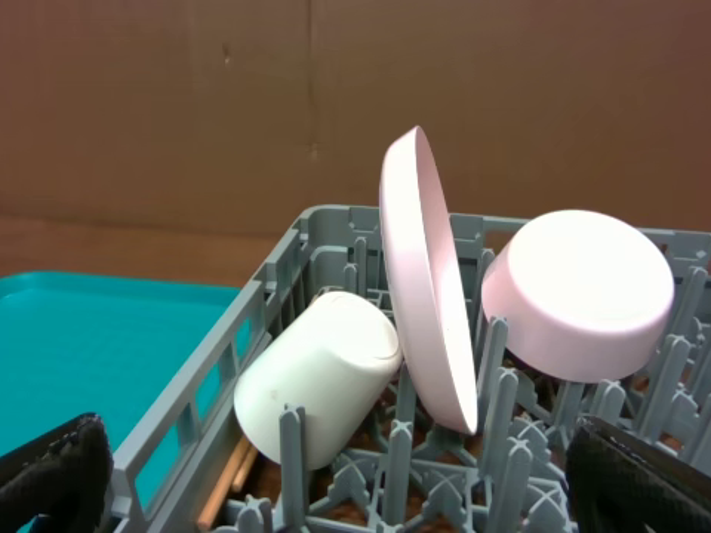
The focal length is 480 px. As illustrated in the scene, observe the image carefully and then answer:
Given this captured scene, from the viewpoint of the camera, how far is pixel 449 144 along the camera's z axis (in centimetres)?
57.4

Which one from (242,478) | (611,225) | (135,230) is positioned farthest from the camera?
(135,230)

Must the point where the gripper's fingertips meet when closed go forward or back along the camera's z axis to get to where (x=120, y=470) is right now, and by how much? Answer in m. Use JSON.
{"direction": "forward", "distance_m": 0.089}

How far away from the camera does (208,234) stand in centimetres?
66.0

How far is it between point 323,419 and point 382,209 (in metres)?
0.112

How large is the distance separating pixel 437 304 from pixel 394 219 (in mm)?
42

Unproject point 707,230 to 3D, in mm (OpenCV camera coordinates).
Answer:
(415, -43, 580)

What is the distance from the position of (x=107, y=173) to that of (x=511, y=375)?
0.616 metres

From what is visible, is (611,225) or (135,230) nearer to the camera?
(611,225)

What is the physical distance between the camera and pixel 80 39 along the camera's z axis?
22.56 inches

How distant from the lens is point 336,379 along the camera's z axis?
24.2 cm

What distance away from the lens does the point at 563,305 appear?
0.290m

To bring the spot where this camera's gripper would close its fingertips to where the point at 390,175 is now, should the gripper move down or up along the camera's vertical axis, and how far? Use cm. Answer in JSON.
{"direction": "up", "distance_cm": 7.8}

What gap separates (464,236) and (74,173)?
1.810 ft

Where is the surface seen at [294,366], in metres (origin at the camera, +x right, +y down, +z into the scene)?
(-0.032, 0.052, 0.248)

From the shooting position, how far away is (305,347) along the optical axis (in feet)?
0.811

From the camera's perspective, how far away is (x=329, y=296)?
0.271 m

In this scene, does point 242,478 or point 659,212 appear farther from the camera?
point 659,212

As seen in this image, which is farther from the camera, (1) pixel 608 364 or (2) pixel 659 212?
(2) pixel 659 212

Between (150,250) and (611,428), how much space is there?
1.993 feet

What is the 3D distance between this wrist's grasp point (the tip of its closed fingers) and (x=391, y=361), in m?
0.153

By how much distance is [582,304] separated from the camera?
28.9 centimetres

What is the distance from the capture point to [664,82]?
0.514m

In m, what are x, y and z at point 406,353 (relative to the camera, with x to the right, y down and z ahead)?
(0.024, 0.040, 0.226)

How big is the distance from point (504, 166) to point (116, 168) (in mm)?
512

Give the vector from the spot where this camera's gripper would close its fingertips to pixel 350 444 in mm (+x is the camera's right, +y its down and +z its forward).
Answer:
(0, 82, 218)

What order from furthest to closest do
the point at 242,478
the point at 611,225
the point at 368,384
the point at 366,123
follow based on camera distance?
the point at 366,123 → the point at 611,225 → the point at 242,478 → the point at 368,384
